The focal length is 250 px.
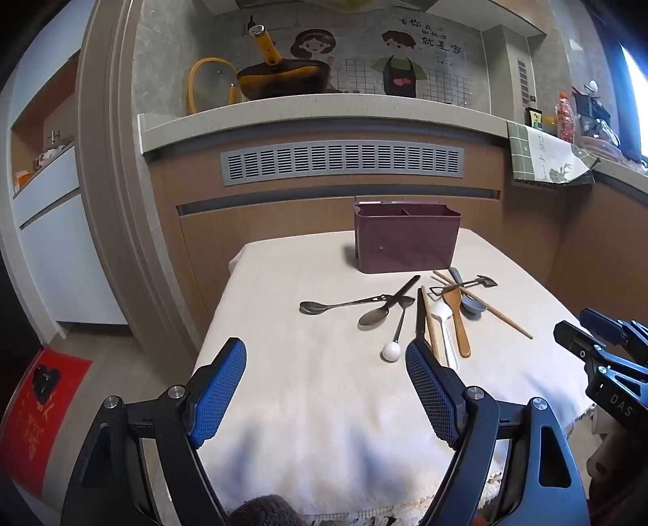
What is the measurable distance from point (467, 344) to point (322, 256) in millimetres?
321

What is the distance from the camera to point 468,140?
1.636ft

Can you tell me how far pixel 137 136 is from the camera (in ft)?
1.302

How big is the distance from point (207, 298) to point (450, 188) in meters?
0.738

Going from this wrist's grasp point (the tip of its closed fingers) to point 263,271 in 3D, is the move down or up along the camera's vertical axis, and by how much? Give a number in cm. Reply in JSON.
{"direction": "up", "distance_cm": 3.9}

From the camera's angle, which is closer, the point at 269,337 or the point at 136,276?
the point at 269,337

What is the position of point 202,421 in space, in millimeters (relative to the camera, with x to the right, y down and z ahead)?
(-41, 49, 65)

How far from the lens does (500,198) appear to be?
1.892 ft

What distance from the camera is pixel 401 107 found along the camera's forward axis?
1.445 ft

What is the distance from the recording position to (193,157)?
481mm

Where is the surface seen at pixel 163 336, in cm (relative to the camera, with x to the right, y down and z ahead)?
(-44.2, 17.1, 56.8)

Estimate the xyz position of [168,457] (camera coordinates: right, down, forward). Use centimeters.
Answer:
(-4.2, 4.9, 4.3)

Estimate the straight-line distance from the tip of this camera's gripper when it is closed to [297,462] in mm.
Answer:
131

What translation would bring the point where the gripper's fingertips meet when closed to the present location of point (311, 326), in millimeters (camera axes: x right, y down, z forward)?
(-17, 35, 192)

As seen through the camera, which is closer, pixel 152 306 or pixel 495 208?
pixel 152 306

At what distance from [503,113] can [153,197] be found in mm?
1498

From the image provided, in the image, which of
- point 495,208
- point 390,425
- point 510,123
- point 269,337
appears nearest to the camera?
point 390,425

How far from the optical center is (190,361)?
0.632 m

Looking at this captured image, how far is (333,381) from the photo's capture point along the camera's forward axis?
24.5cm

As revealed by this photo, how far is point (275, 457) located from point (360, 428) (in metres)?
0.081

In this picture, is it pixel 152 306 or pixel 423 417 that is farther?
pixel 152 306

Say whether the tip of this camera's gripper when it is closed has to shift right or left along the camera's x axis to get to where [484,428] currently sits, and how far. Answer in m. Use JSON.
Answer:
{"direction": "right", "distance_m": 0.048}

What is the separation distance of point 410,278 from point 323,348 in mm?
207

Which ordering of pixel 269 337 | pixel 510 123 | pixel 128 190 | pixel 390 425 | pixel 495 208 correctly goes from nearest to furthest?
pixel 390 425
pixel 269 337
pixel 128 190
pixel 510 123
pixel 495 208

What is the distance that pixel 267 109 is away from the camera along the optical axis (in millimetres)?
428

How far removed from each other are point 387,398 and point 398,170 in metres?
0.498

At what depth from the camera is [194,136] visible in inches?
17.41
